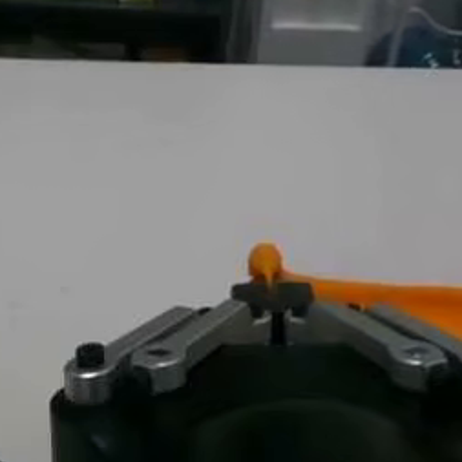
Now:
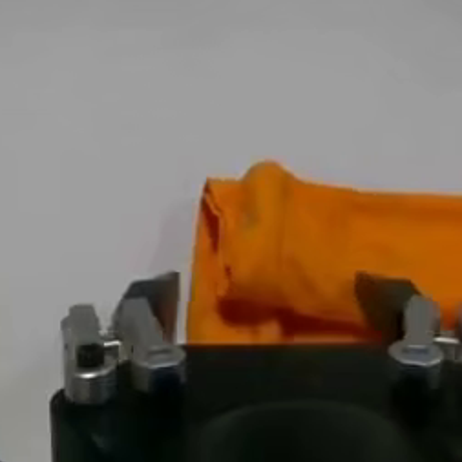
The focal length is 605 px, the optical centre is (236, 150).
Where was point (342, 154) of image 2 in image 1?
out of view
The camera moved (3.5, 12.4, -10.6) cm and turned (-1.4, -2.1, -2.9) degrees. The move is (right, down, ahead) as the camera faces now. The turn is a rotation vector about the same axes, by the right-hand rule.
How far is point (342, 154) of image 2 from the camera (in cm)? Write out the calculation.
Same point in image 1: out of view, so can't triangulate
Estimated depth ≈ 32.1 cm
